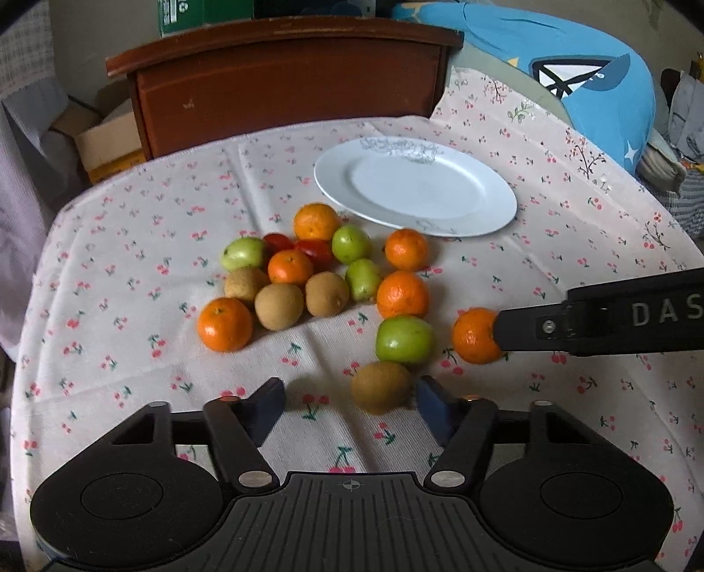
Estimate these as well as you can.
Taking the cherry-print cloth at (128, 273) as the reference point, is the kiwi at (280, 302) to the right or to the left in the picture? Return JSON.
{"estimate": "right"}

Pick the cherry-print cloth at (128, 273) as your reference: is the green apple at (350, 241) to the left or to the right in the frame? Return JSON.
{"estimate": "right"}

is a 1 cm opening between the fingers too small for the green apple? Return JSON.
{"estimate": true}

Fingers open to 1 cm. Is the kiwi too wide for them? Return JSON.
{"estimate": true}

